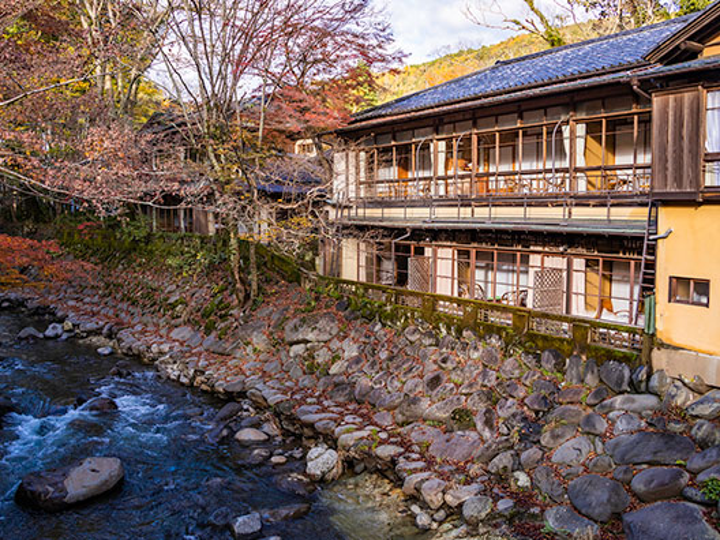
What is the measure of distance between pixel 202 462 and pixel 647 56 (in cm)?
1617

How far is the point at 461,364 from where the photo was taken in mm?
14124

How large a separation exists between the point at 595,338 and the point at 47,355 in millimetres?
20103

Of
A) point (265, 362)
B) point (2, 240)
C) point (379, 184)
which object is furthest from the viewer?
point (379, 184)

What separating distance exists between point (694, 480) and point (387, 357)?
819 cm

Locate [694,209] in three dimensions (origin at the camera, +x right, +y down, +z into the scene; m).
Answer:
(7.37, -1.34, 11.67)

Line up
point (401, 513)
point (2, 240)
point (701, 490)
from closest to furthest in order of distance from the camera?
point (701, 490)
point (401, 513)
point (2, 240)

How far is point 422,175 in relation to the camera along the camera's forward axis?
21.9m

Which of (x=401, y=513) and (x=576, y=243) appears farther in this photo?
(x=576, y=243)

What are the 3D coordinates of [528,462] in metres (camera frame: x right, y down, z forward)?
(3.52, 4.05, 10.97)

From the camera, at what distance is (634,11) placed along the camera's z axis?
31502 millimetres

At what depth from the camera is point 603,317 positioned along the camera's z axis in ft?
54.0

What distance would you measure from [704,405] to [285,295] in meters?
14.5

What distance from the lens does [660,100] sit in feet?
40.7

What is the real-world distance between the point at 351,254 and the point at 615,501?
1606 cm

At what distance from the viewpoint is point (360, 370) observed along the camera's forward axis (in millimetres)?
15836

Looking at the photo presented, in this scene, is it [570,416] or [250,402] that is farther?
[250,402]

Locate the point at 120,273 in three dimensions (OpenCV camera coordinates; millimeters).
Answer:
(-13234, 185, 27876)

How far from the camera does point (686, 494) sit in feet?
29.9

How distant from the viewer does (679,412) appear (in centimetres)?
1071

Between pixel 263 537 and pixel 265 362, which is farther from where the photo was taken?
pixel 265 362

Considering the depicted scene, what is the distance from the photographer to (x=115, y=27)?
13127mm

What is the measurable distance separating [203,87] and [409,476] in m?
15.2
